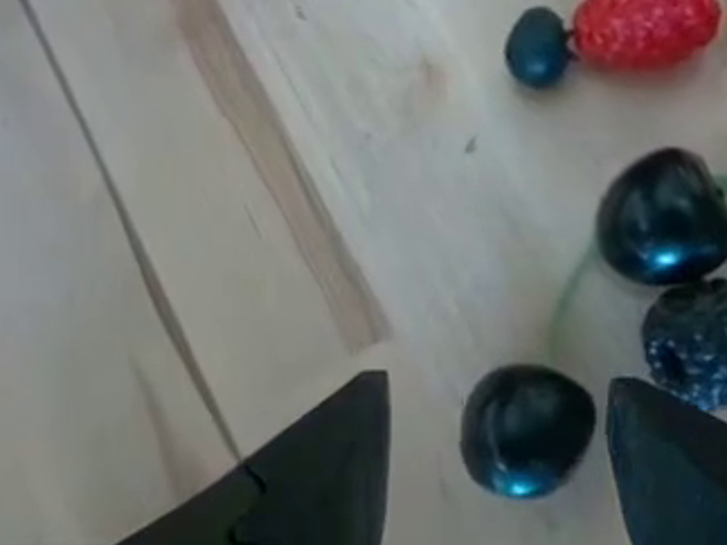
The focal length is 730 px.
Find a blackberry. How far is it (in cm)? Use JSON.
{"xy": [719, 341], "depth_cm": 12.5}
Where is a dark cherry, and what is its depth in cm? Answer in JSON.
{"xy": [530, 431], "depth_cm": 12.9}
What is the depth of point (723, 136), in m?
0.15
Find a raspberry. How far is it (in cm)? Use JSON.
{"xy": [647, 5], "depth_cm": 13.6}
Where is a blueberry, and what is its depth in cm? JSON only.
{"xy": [539, 46], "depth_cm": 14.5}
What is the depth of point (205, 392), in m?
0.16
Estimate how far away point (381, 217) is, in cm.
15.9
